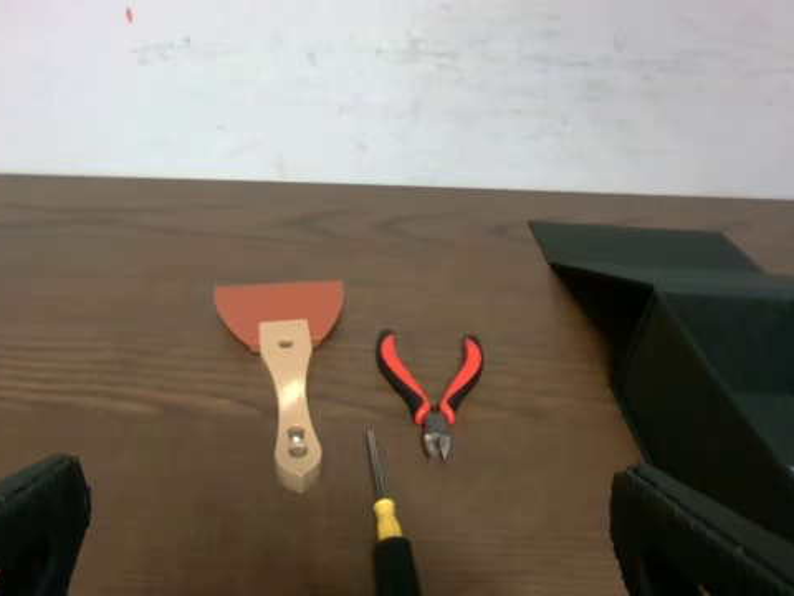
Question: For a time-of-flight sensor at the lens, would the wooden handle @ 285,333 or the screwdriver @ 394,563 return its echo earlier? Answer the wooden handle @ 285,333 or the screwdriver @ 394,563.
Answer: the screwdriver

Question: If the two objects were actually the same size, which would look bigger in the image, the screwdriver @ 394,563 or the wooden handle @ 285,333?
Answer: the screwdriver

